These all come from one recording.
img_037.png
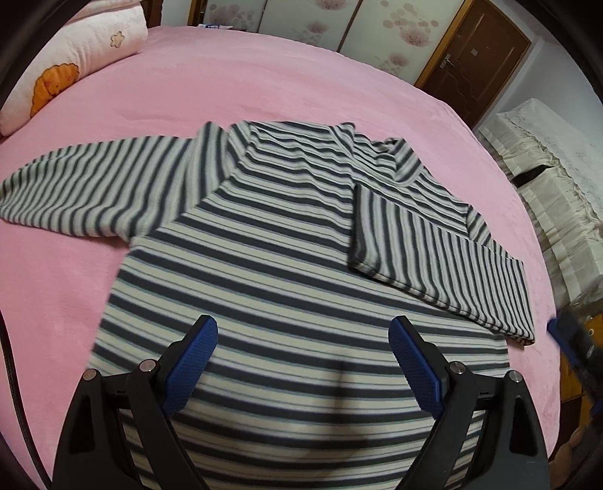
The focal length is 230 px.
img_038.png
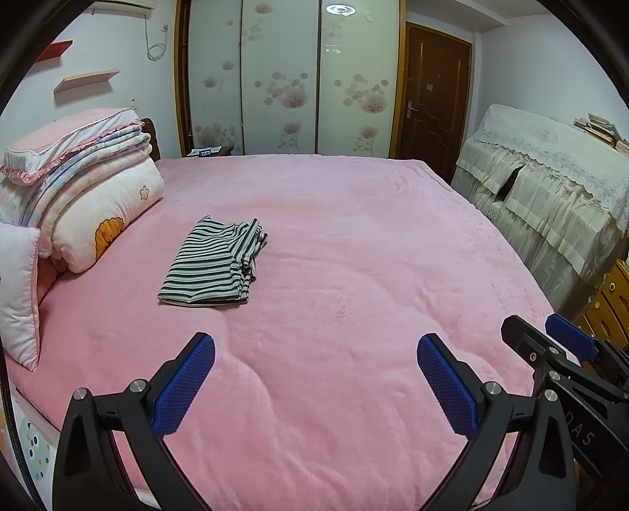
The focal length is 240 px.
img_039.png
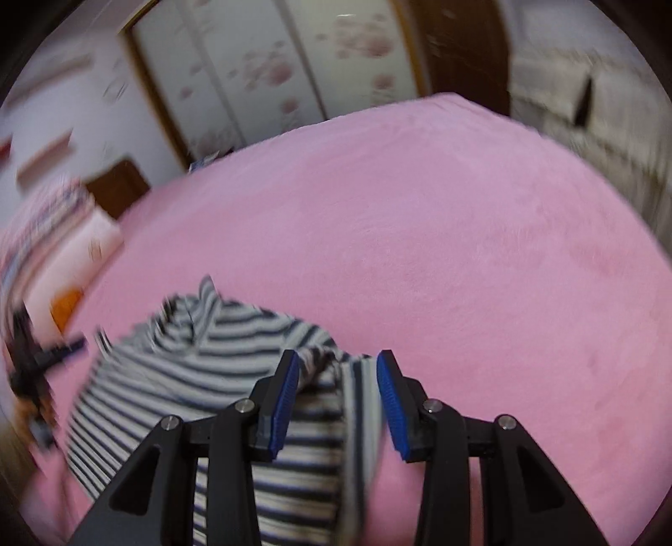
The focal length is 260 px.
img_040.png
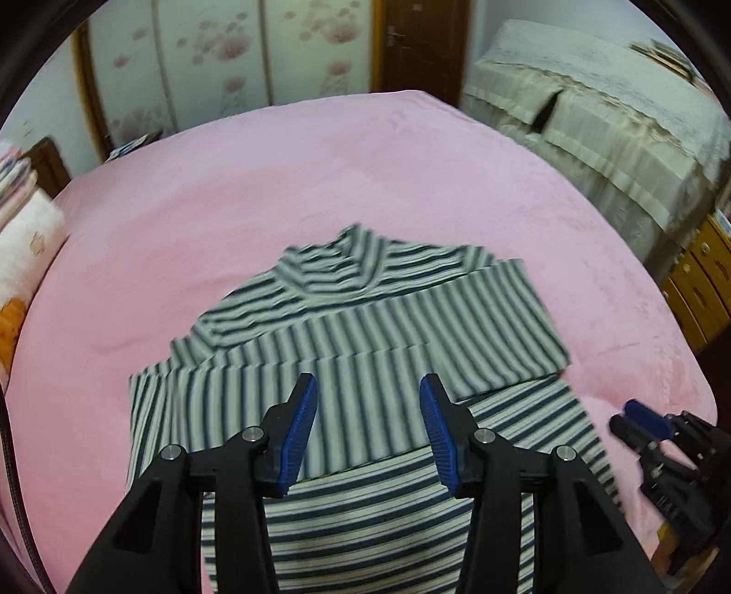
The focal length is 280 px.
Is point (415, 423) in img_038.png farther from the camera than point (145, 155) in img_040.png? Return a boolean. false
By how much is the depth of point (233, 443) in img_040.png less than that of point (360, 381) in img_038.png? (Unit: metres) 0.292 m
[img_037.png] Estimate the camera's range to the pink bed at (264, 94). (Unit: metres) 0.323 m
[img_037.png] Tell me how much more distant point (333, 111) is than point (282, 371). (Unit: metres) 0.219 m
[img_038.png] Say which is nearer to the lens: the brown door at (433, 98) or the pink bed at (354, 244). the pink bed
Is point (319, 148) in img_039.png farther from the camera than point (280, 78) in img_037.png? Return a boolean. true
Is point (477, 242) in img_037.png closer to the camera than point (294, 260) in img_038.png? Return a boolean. true
